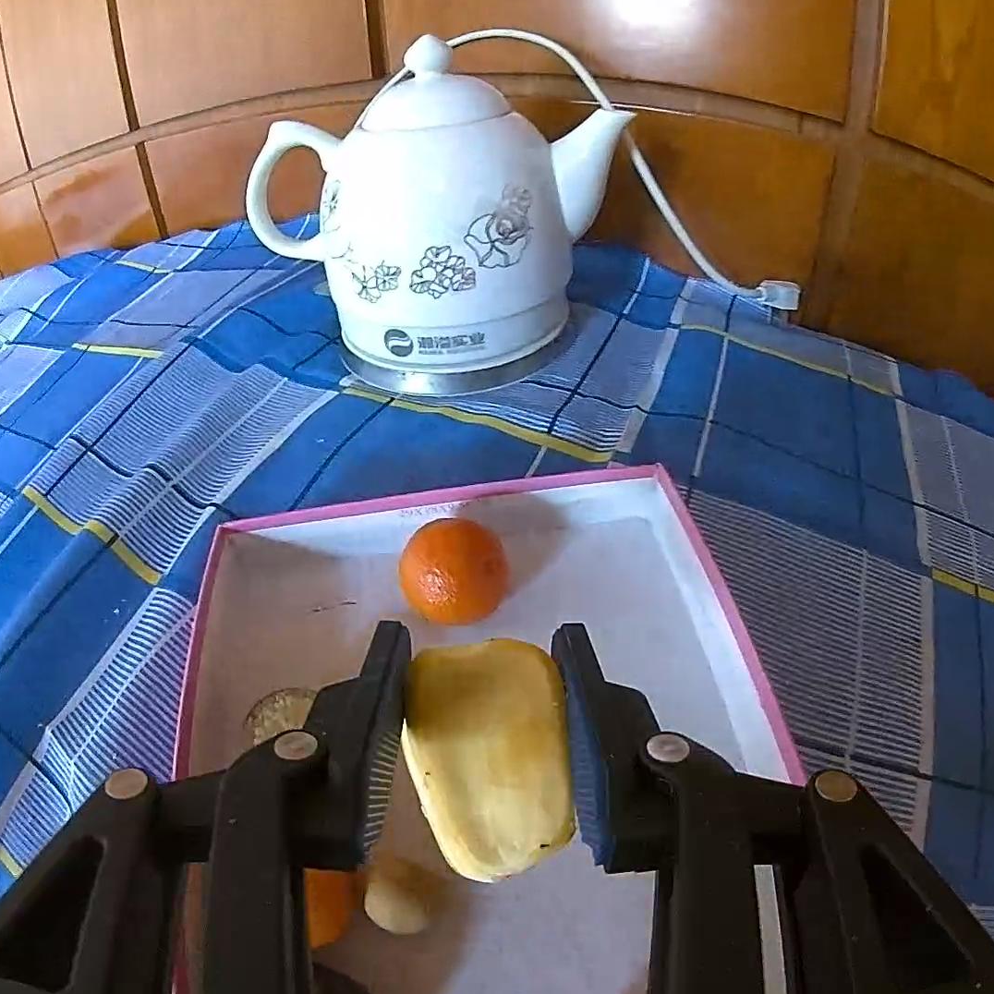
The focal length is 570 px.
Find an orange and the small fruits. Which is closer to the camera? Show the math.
Orange: pixel (454, 568), depth ≈ 19.2 cm
Small fruits: pixel (398, 903), depth ≈ 12.4 cm
Compare the depths: 12.4 < 19.2
Closer to the camera: small fruits
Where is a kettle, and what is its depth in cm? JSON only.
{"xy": [448, 243], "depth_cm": 26.2}
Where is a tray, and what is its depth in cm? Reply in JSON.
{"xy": [723, 632], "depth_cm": 17.8}
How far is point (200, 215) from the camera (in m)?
0.582
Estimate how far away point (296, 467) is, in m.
0.280
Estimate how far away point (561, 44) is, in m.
0.323
